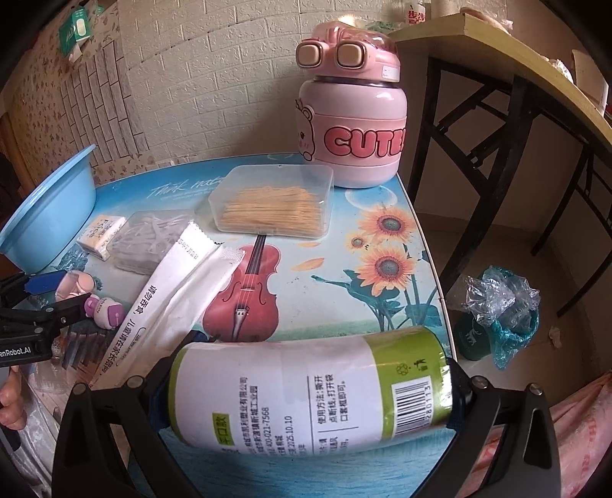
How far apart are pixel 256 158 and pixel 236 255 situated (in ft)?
0.596

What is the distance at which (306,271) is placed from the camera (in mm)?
150

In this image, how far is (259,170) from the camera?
0.189 metres

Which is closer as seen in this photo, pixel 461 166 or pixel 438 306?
pixel 438 306

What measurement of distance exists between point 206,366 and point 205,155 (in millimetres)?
936

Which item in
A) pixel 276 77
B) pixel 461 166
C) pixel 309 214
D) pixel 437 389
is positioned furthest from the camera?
pixel 276 77

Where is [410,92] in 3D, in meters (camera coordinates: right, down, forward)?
(0.326, -0.535, 0.536)

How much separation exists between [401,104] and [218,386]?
0.225 meters

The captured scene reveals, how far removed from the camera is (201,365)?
7.1 cm

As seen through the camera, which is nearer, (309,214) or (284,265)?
(284,265)

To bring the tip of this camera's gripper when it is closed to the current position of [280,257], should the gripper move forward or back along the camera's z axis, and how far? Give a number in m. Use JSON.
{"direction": "forward", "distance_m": 0.030}

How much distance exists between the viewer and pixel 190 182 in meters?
0.250

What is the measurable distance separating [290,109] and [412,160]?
1.509 ft

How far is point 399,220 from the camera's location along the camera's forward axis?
18.2cm

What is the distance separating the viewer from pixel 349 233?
0.173 m

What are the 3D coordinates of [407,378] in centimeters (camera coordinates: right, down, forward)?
(3.3, 3.7, 6.4)

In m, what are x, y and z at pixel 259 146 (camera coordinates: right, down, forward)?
(-0.171, -0.421, 0.763)

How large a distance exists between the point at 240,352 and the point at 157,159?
42.73 inches

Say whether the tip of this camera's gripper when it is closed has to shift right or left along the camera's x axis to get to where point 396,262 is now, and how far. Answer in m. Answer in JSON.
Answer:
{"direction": "right", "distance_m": 0.060}

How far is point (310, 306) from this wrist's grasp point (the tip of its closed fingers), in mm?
12

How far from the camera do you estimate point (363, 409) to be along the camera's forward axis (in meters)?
0.060

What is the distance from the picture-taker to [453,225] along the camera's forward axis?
897 millimetres

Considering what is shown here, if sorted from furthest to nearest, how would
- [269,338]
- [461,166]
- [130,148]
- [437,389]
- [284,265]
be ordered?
[130,148] > [461,166] > [284,265] > [269,338] > [437,389]

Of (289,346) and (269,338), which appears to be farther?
(269,338)

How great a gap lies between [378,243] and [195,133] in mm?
876

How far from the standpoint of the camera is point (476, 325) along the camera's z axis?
502mm

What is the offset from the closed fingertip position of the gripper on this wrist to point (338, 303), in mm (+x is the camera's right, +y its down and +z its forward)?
(17, -13, 4)
